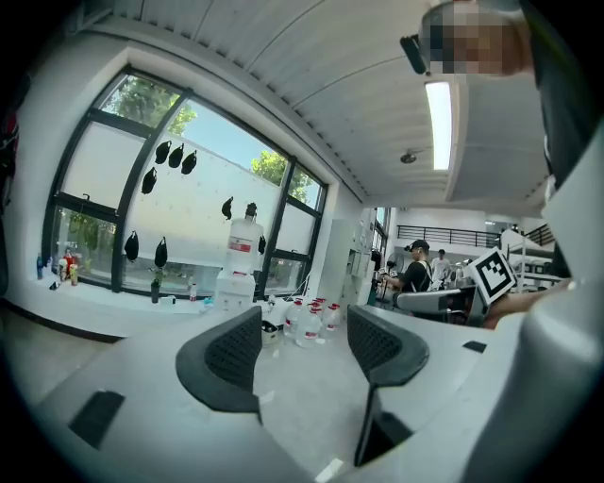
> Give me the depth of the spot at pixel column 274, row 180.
195.0 centimeters or so.
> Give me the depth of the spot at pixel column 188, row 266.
125.3 centimeters or so.
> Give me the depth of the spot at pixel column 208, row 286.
141.9 centimeters or so.
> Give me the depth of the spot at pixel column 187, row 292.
121.6 centimeters or so.
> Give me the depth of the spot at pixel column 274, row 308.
171.0 centimeters or so.
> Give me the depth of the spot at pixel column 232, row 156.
147.0 centimeters or so.
